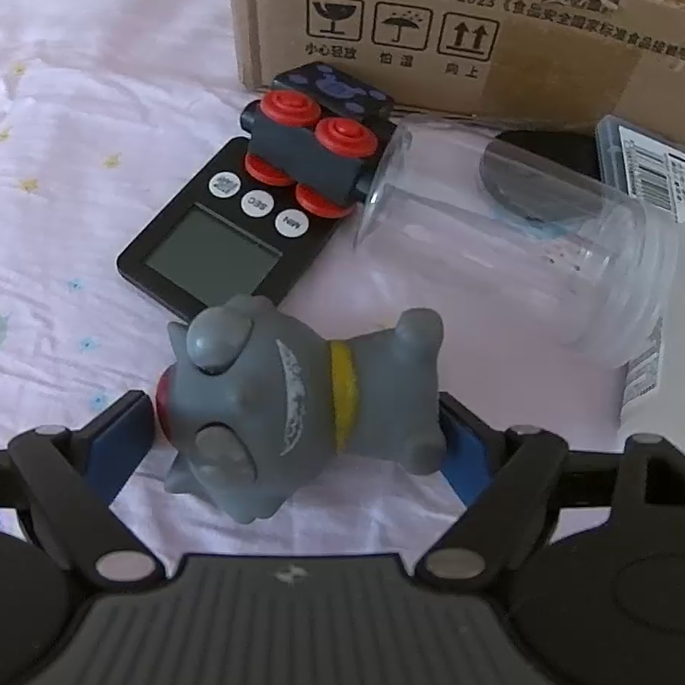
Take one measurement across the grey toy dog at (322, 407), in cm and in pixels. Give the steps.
Real span ≈ 6.4 cm
Edges: (158, 411), (437, 405)
Span in pixels = sqrt((437 - 158)^2 + (411 - 405)^2) = 279 px
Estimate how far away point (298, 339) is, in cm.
12.3
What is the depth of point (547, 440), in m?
0.091
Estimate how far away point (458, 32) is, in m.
0.178
